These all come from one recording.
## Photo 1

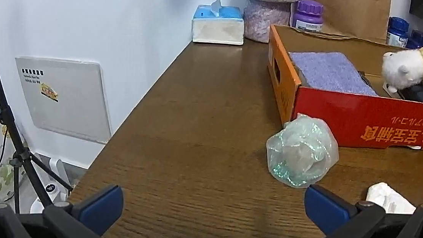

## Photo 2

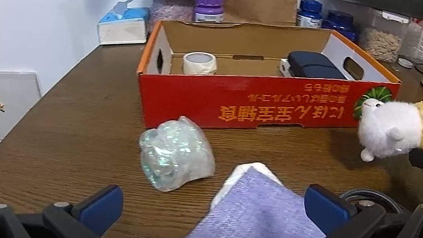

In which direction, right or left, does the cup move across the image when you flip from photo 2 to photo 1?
right
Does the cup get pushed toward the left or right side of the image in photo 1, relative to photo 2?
right
